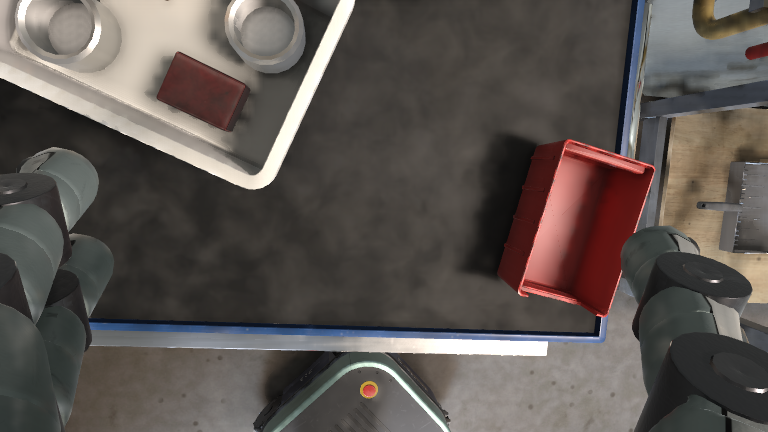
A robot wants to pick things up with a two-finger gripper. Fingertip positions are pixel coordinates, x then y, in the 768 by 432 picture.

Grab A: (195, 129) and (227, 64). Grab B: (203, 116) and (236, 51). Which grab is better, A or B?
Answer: A

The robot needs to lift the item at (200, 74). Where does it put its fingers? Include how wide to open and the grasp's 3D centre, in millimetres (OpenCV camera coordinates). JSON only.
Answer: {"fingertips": [[193, 128], [223, 62]], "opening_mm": 72, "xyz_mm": [-175, -121, 495]}

